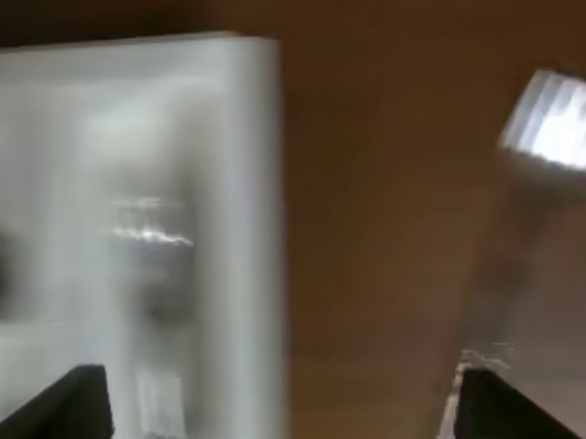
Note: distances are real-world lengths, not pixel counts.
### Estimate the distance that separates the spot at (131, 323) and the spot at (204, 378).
4.3 centimetres

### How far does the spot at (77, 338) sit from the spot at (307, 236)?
12.1 centimetres

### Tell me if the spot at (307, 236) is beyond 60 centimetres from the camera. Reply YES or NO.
NO

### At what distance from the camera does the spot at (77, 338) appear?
28.3 centimetres

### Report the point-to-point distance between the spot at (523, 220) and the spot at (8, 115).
24.6 centimetres

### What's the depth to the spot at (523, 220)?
26.9 centimetres

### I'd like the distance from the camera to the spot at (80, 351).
28.3 centimetres

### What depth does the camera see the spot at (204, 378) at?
28.1 centimetres

